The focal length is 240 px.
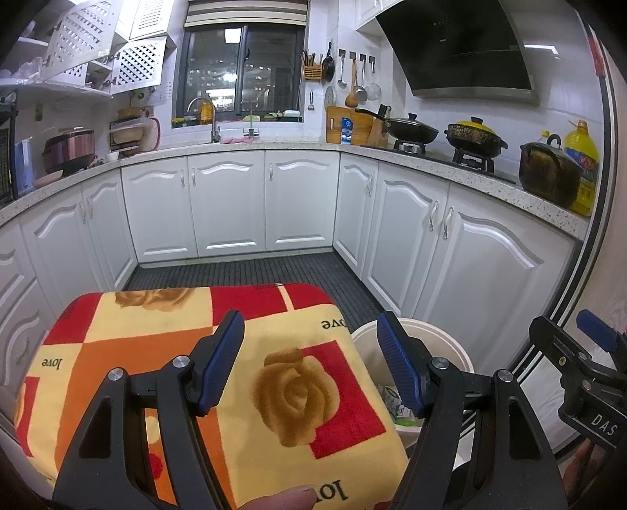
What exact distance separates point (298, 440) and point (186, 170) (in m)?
1.399

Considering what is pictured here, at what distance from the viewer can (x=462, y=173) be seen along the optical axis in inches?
22.07

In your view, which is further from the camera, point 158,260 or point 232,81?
point 232,81

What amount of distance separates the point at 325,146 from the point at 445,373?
1459 millimetres

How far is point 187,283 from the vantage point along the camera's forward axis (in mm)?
1292

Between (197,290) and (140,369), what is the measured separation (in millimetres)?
201

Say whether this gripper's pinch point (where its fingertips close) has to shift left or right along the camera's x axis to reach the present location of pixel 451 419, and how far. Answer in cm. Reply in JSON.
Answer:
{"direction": "right", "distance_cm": 4.2}

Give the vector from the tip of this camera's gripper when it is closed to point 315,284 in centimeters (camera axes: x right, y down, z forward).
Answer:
(2.9, 12.5, 124.5)

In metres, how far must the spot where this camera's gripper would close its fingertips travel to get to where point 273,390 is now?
0.187

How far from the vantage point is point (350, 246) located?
143.0 centimetres

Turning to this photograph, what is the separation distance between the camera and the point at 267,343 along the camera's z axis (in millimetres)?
327

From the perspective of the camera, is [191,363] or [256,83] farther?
[256,83]

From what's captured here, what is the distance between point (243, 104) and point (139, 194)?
3.720 feet

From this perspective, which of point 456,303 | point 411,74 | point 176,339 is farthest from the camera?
point 411,74

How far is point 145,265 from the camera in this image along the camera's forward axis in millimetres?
1381

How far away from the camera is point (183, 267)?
1.437 meters

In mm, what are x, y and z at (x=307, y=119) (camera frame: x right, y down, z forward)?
(-26, -1116, 1745)

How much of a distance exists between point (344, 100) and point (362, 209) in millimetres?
935

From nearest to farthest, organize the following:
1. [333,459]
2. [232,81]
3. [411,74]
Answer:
[333,459] < [411,74] < [232,81]

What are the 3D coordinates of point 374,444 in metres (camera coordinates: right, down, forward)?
(0.069, 0.203, 0.195)

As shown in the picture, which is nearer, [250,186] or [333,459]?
[333,459]

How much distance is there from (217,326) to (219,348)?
295mm

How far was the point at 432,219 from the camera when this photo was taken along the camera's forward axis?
74.3 centimetres

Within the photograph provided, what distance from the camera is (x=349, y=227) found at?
1422 millimetres

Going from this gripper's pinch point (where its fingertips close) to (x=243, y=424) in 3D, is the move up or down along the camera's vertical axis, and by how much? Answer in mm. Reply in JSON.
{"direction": "down", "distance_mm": 152}

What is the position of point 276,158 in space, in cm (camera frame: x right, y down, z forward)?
(-19.9, -57.1, 132.1)

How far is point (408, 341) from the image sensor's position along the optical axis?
9.2 cm
